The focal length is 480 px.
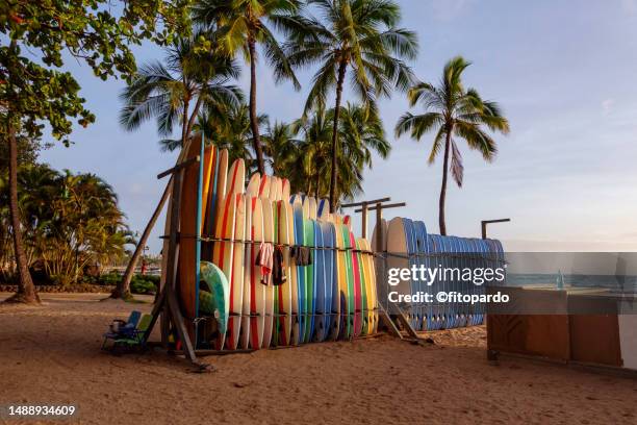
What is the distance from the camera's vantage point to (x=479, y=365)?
6.48 m

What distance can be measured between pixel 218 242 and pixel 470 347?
4712 mm

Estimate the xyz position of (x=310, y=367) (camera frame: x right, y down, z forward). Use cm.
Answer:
(-10, 197, 605)

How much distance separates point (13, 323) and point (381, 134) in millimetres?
23541

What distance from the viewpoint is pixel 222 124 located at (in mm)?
20469

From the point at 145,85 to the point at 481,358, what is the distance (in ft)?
53.2

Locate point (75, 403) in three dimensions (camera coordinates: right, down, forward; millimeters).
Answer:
(-2081, 1635, 4070)

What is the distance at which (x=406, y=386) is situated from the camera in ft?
16.9

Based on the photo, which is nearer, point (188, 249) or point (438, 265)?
point (188, 249)

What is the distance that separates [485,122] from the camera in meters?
19.2

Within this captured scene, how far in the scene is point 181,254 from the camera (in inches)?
254

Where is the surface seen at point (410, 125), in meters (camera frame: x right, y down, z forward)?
(3.92, -3.70, 20.22)

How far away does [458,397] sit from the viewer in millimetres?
4758

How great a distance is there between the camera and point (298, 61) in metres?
16.6

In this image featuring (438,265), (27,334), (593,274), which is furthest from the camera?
(593,274)

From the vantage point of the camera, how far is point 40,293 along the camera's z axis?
18.3m

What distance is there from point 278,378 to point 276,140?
25248mm

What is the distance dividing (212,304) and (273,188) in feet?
8.18

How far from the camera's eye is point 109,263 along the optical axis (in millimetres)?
23969

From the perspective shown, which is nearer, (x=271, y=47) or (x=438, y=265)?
(x=438, y=265)

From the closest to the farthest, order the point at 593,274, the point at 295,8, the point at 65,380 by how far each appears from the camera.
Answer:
the point at 65,380 < the point at 295,8 < the point at 593,274

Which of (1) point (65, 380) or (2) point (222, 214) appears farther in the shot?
(2) point (222, 214)

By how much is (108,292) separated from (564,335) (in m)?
19.1
